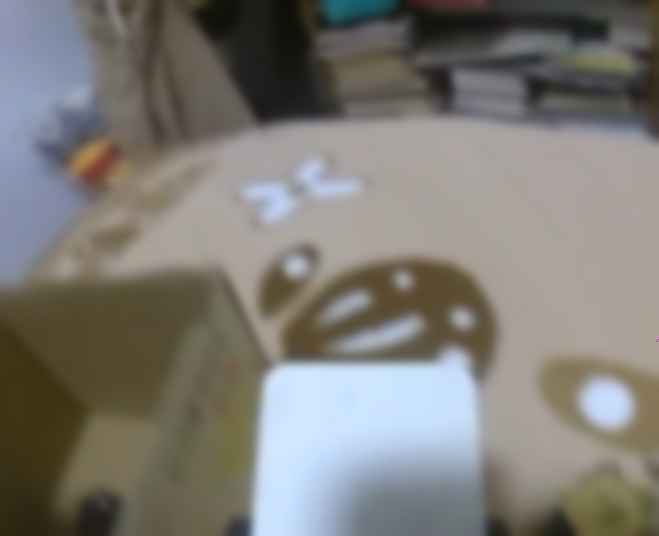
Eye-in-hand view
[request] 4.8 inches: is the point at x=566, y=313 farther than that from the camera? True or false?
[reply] True
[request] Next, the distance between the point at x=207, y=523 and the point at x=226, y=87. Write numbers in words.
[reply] Forty-four inches
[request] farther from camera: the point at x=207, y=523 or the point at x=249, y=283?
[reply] The point at x=249, y=283
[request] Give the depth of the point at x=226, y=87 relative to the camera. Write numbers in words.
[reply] Forty-five inches
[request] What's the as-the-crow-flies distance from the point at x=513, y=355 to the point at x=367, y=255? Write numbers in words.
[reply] Five inches
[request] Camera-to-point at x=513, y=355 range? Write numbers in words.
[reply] Ten inches
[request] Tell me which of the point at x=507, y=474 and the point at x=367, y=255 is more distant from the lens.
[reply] The point at x=367, y=255
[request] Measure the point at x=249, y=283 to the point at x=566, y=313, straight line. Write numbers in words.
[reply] Eight inches
